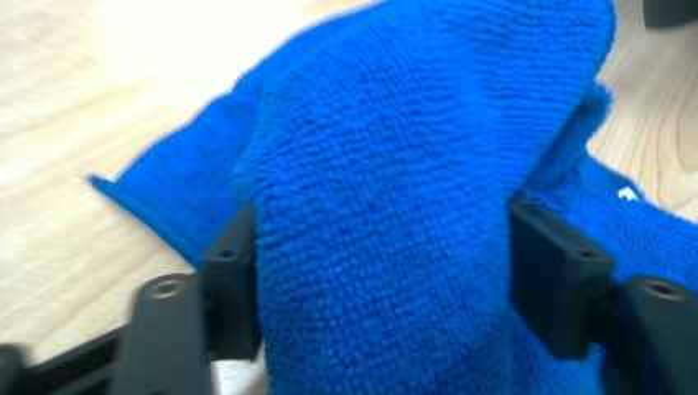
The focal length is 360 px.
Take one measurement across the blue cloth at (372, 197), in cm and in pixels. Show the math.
Actual size ≈ 20.5 cm
Edges: (112, 197), (642, 197)
Size in pixels = 642 − 112 = 530 px
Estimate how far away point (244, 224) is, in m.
0.079
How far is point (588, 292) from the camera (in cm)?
6.5
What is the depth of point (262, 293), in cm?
6.8
